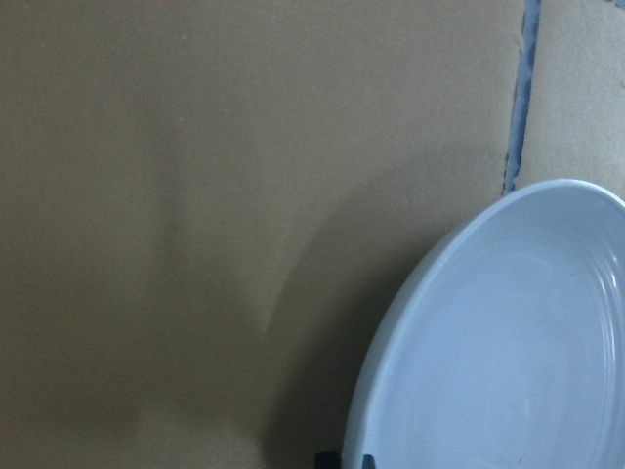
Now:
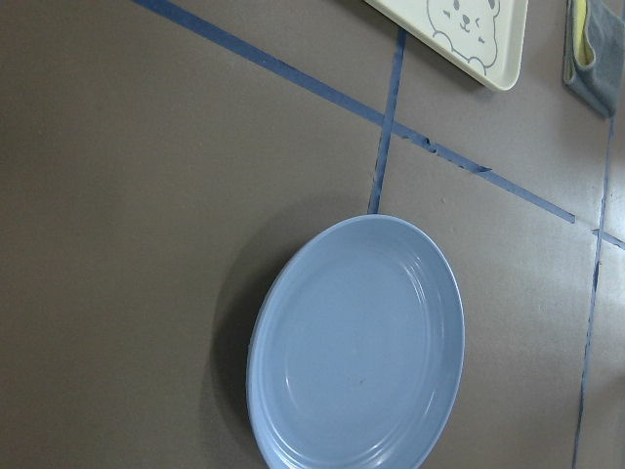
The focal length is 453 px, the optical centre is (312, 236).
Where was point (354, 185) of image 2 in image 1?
[489, 64]
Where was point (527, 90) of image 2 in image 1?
out of view
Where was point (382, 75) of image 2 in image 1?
out of view
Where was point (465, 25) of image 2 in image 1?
out of view
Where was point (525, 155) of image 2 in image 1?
out of view
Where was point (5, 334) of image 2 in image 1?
out of view
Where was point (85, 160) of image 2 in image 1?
out of view
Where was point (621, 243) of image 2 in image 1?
out of view
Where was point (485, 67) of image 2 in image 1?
out of view
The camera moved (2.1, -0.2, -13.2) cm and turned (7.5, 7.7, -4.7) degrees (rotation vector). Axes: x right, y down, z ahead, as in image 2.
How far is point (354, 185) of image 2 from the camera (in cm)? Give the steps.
Match in image 1: (489, 64)
Lens distortion: small
Without the rotation = (489, 64) rotated by (-7.5, -7.7, 4.7) degrees = (427, 146)
Shift in x = 427 - 354 = 73 px
Pixels from centre = 427 - 312 = 115 px
Depth = (focal length × move right - pixels from centre × move ahead) / shift = (453 × 2.1 - 115 × (-13.2)) / 73 = (951.3 - (-1518)) / 73 = 2469.3 / 73 = 33.8 cm
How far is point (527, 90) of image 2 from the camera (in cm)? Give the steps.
Match in image 1: out of view, so can't triangulate
Estimated depth ≈ 46.7 cm
